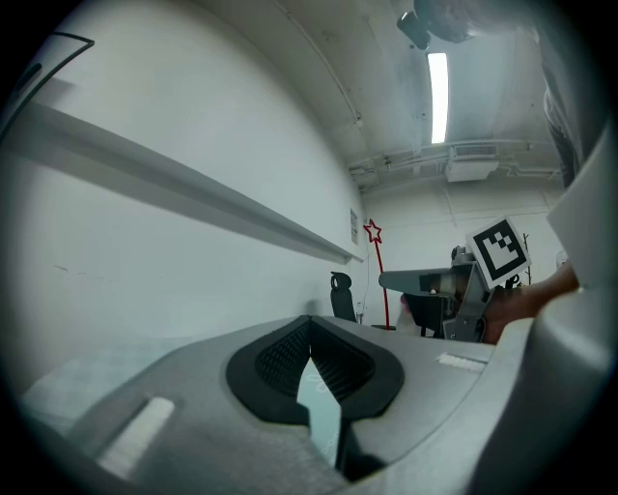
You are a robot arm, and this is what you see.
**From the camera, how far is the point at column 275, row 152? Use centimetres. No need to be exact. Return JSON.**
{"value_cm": 89}

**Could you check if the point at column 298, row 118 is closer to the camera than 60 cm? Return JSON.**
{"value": false}

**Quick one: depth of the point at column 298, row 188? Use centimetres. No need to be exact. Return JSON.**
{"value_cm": 110}

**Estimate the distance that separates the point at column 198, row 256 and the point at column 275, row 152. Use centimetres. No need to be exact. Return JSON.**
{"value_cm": 82}

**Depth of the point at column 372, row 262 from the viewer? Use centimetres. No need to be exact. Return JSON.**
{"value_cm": 262}

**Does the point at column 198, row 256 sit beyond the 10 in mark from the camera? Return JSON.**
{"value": true}

